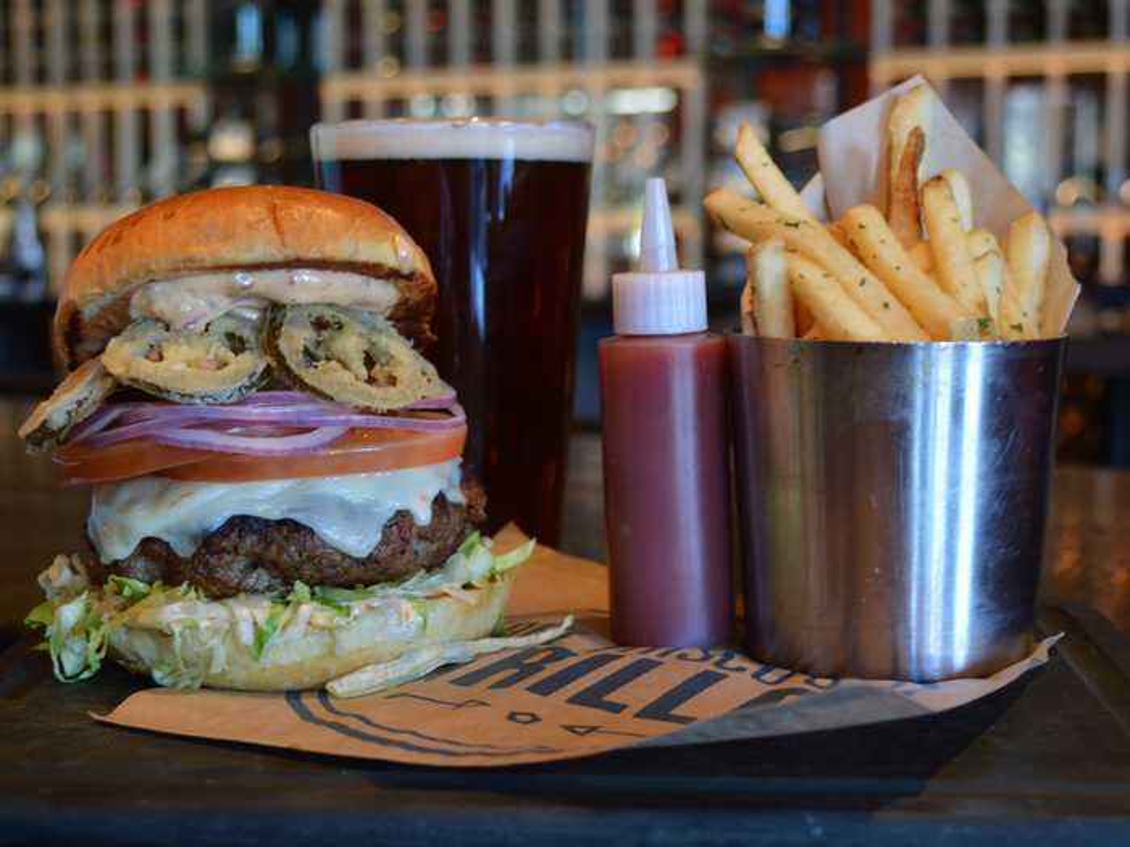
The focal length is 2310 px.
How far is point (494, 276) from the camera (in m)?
0.752
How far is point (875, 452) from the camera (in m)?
0.587
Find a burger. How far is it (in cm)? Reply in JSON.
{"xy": [262, 454], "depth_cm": 60.3}
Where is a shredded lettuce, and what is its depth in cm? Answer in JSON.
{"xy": [213, 620], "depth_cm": 60.0}
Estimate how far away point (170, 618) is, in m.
0.598
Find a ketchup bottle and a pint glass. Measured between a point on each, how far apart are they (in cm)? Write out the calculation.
Ketchup bottle: at (664, 450), depth ≈ 62.5 cm
Pint glass: at (489, 278), depth ≈ 75.1 cm
Difference in the image plane ≈ 7.5 cm
Depth difference = 75.1 − 62.5 = 12.6 cm
Distance = √(difference in the image plane² + depth difference²) = √(7.5² + 12.6²) = 14.7 cm
